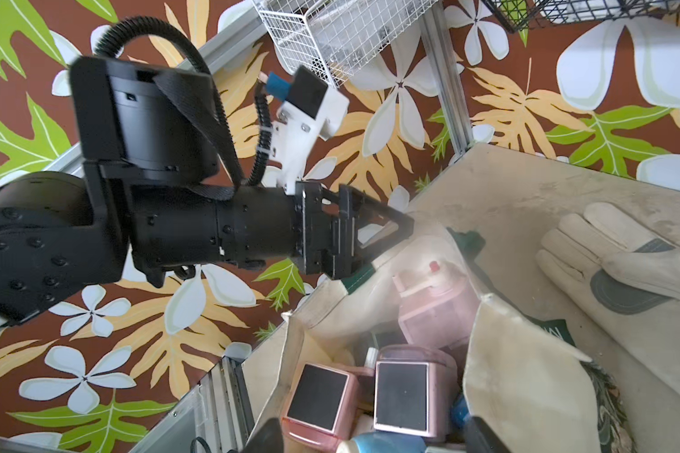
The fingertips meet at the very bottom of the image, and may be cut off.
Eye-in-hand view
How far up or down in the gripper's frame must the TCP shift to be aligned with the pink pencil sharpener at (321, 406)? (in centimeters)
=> down by 13.7 cm
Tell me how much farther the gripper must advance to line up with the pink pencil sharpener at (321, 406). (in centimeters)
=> roughly 12.2 cm
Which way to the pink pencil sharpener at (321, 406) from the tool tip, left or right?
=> left
